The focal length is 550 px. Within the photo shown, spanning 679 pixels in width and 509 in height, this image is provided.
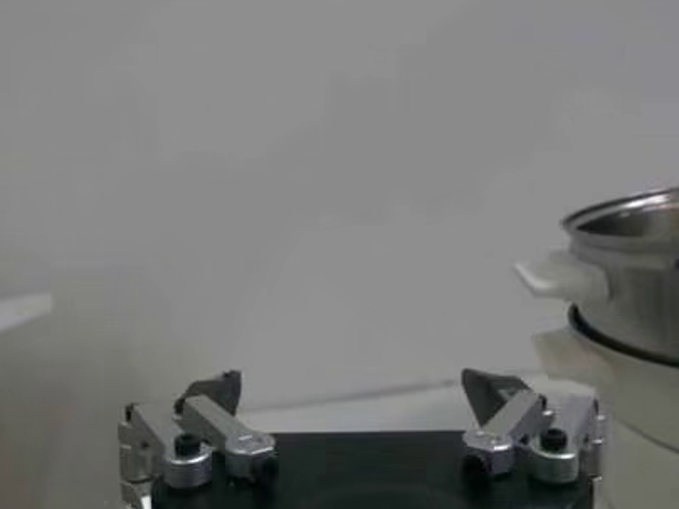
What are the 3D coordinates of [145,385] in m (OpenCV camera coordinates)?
(-0.264, 0.177, 0.741)

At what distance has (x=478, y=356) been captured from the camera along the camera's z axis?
2.298 ft

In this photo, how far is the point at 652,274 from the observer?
30.5 cm

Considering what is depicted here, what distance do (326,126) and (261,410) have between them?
1.232 ft

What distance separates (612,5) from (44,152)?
0.715 metres

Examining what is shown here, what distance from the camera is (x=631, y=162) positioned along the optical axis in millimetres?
650

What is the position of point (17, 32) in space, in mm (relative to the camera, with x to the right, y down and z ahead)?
(-412, -283, 687)

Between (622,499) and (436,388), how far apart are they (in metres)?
0.333

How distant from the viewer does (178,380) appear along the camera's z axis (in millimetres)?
736

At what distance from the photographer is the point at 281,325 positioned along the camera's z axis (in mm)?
714

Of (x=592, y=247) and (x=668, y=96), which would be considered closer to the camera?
(x=592, y=247)

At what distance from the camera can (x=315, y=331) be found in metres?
0.711

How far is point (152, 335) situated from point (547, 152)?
55.0 cm

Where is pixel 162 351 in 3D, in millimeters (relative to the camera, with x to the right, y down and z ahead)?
(-238, 130, 732)

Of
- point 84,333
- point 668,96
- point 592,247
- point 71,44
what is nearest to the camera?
point 592,247

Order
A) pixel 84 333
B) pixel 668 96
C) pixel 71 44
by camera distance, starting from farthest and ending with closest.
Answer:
pixel 84 333 > pixel 71 44 > pixel 668 96

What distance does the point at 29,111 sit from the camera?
2.298 feet

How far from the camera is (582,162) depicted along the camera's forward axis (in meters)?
0.654

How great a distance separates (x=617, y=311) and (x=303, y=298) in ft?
1.397

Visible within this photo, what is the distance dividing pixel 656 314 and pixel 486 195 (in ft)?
1.227

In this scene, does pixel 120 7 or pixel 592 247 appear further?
pixel 120 7

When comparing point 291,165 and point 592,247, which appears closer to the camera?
point 592,247

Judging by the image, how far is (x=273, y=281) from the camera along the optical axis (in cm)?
70.6
